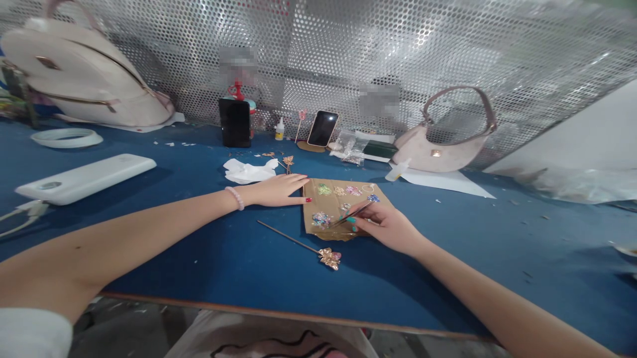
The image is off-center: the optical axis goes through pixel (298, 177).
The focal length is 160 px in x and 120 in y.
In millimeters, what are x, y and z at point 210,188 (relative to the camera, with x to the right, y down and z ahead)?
(-177, 29, 313)

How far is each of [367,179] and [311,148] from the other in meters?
0.232

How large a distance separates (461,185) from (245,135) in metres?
0.723

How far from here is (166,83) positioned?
183.4 centimetres

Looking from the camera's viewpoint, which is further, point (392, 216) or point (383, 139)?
point (383, 139)

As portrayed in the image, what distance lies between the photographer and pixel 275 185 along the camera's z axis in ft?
1.008

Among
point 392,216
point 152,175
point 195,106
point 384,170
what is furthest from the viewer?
point 195,106

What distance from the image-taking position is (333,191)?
353 millimetres

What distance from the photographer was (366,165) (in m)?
0.512

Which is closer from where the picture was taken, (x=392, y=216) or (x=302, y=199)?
(x=392, y=216)

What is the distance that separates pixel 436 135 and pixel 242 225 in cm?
71.8

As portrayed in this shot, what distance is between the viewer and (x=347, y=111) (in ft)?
4.154

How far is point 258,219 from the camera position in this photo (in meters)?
0.266

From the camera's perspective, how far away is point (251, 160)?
42.9 cm

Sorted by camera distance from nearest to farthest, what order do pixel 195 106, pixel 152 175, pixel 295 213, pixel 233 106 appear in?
1. pixel 295 213
2. pixel 152 175
3. pixel 233 106
4. pixel 195 106

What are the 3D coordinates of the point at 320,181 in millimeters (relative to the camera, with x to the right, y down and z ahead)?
(53, 14, 380)

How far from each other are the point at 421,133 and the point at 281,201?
1.662ft

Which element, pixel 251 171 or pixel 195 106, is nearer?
pixel 251 171

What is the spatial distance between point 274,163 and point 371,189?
0.254 m

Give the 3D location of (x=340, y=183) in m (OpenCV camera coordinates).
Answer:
(0.102, 0.020, 0.390)

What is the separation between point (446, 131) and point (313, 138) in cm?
62.0

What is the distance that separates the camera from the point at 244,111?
44.1 centimetres

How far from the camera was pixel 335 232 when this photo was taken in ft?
0.831
